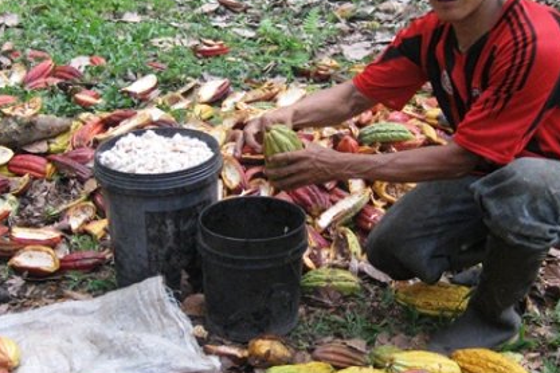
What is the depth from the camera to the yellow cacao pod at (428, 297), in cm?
321.5
